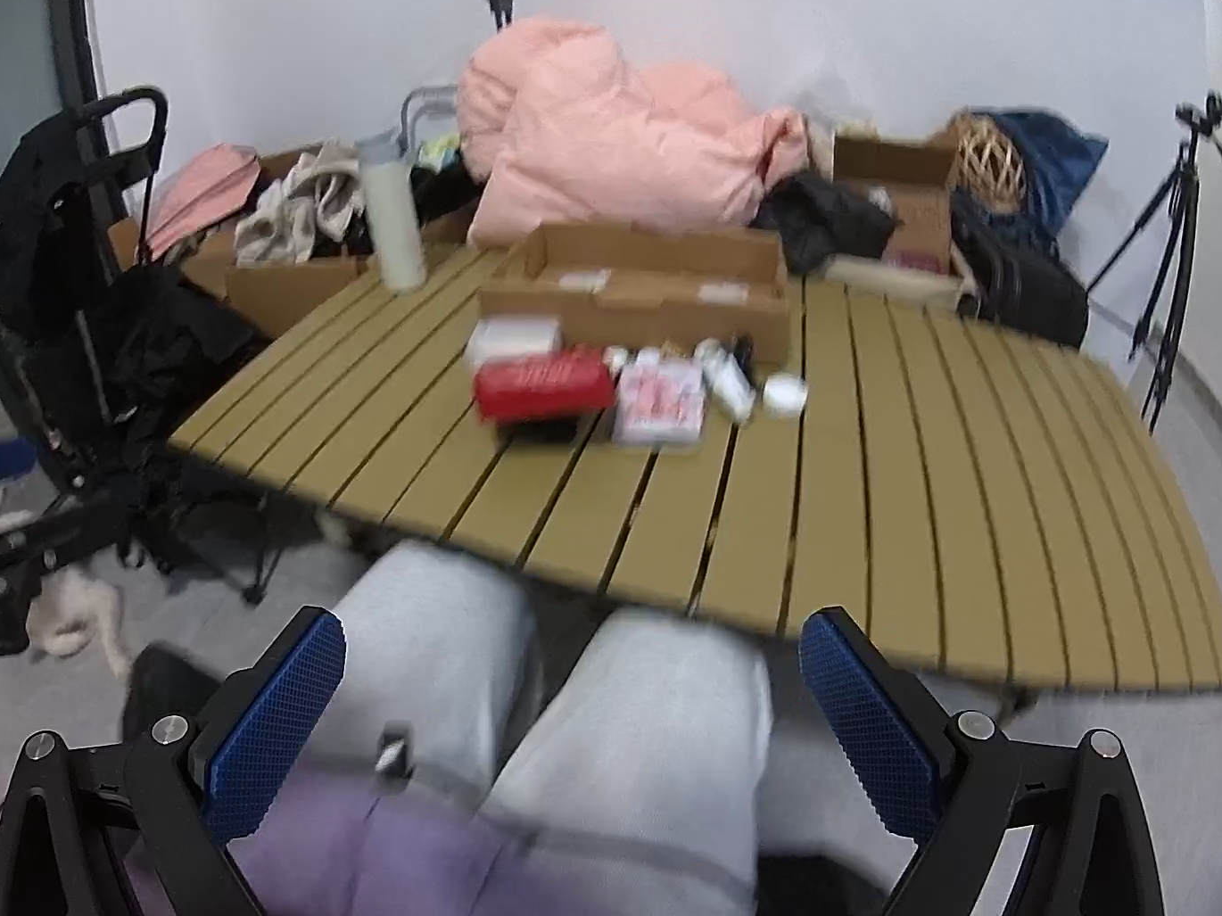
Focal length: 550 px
1. Between the white bottle at (392,214) and the red box at (540,387), which is at greater depth?
The white bottle
2. From end to end, how long is the red box at (540,387)?
10.1 cm
3. Give your best guess for how wide the red box at (540,387) is.
4.9 cm
